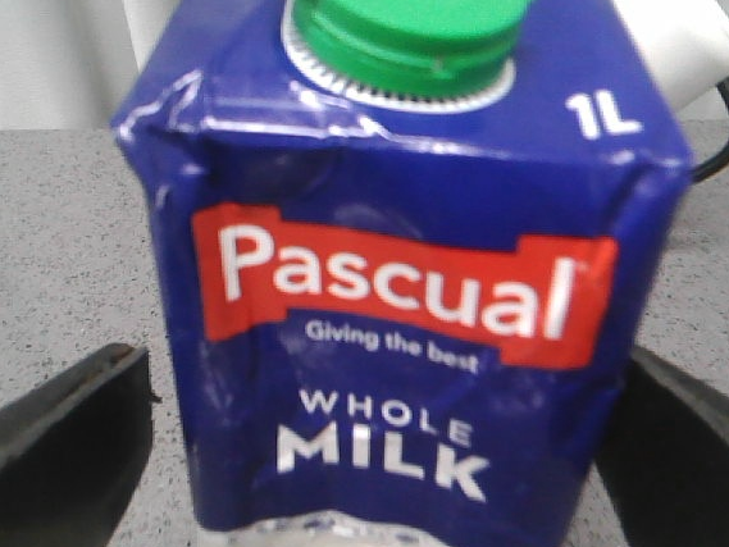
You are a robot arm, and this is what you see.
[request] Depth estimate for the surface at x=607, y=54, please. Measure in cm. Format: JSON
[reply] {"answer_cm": 8.7}
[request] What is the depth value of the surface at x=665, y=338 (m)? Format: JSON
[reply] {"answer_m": 0.315}
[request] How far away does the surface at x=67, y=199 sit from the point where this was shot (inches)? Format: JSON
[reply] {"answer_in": 16.2}
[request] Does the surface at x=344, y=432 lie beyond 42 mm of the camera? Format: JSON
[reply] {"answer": true}
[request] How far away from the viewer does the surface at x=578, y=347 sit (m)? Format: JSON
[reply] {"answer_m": 0.086}
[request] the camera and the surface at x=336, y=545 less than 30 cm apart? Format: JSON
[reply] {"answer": true}
